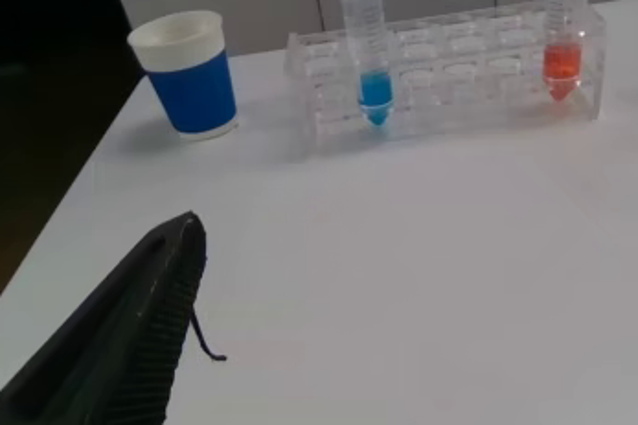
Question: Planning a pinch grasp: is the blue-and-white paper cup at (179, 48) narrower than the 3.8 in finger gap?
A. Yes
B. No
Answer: A.

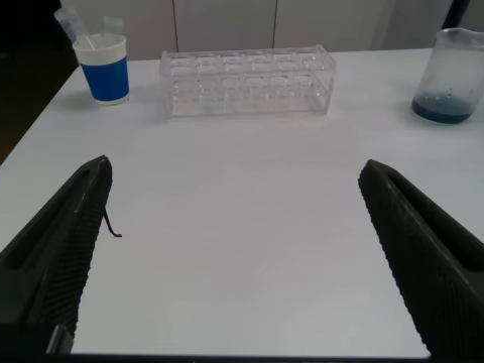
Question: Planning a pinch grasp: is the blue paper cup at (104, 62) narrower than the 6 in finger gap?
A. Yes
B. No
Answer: A.

